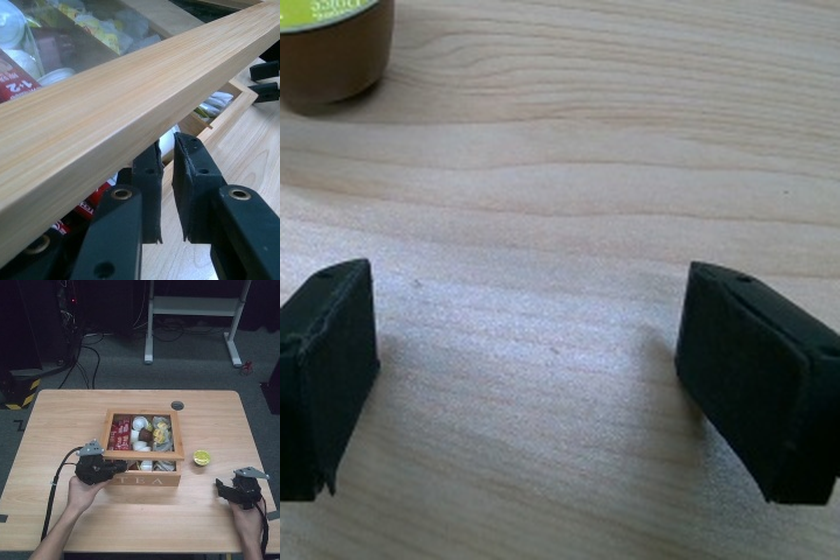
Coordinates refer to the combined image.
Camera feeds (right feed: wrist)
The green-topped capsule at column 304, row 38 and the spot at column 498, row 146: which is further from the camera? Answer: spot at column 498, row 146
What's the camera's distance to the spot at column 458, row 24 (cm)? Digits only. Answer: 15.7
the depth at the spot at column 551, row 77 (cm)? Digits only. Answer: 14.9
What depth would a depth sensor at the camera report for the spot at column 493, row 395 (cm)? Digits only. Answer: 10.2
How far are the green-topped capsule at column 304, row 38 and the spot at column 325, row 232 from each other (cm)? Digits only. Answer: 4.3
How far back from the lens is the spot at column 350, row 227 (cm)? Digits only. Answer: 11.6
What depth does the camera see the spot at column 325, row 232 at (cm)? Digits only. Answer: 11.5
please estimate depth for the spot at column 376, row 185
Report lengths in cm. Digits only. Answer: 12.3
